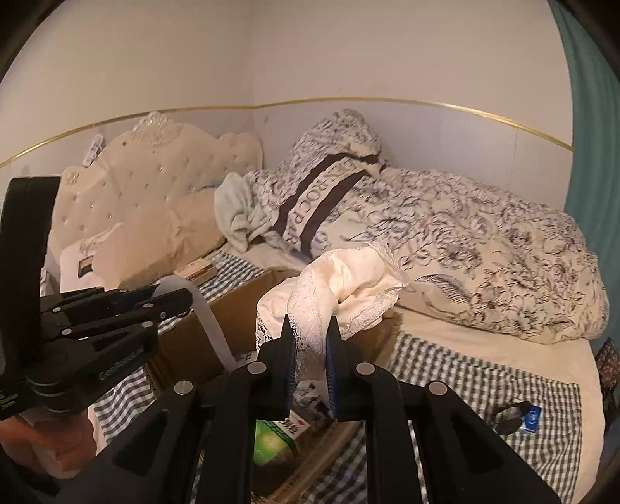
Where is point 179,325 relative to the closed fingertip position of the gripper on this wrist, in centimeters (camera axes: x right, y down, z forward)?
(-17.0, 4.7, 14.1)

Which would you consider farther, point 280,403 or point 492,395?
point 492,395

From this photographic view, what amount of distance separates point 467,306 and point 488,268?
105 mm

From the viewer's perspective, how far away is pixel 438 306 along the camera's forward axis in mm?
462

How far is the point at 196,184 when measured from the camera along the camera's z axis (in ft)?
4.35

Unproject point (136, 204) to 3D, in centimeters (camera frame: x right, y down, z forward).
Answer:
(-95.8, -31.3, 105.1)

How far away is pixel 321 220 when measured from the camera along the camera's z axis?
22.79 inches

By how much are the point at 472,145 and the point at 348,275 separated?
46.19 inches

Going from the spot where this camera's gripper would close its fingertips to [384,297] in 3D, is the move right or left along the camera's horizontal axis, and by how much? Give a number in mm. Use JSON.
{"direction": "right", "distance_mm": 40}

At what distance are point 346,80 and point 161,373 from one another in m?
1.51

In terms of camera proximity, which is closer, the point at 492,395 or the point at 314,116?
the point at 492,395

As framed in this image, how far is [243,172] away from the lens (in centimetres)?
159.4

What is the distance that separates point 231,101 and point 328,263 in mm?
1816

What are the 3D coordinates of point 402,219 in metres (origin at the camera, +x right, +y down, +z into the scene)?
(0.219, -0.096, 0.529)

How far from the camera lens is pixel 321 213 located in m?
0.58

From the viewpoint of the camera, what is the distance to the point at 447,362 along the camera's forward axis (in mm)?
377

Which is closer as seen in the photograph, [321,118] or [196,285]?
[196,285]

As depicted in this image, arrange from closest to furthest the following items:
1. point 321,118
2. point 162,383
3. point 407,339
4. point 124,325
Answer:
point 124,325 < point 162,383 < point 407,339 < point 321,118

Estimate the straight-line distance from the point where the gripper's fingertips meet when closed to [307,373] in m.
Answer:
0.03

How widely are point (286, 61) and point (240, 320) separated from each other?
1.73 meters

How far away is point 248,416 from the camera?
0.05 metres

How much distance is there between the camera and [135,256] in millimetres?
514

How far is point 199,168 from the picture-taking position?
1.31m

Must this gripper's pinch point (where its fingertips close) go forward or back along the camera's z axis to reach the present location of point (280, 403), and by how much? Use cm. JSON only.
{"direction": "back", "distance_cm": 6.6}

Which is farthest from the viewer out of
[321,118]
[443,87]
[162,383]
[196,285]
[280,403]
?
[321,118]

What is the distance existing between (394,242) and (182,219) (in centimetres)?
64.6

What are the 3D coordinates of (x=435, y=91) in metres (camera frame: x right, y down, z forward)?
(0.618, -0.828, 0.831)
